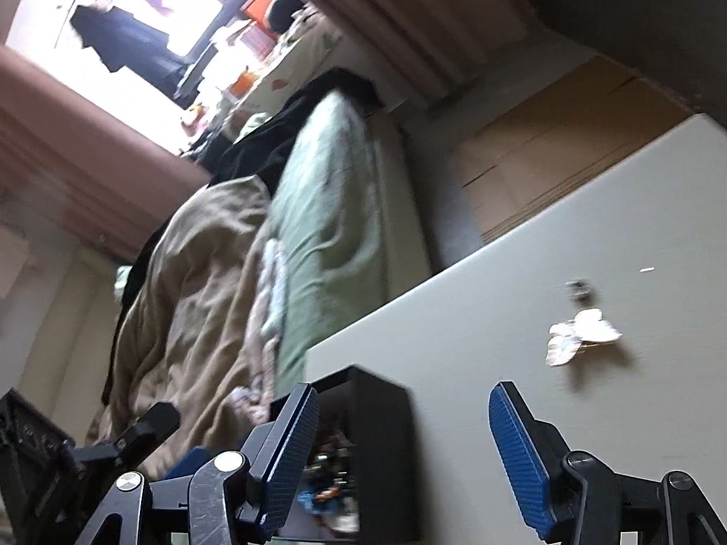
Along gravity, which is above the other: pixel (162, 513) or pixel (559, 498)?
pixel (162, 513)

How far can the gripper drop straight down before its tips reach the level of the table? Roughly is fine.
about 10 centimeters

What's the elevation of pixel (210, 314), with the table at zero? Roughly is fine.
about 7 centimeters

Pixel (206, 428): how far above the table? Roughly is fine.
about 5 centimeters

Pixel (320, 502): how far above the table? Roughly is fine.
about 4 centimeters

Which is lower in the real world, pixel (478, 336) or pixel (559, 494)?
pixel (478, 336)

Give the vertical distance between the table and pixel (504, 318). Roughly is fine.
about 0 centimeters

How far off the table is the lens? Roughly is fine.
about 20 centimeters

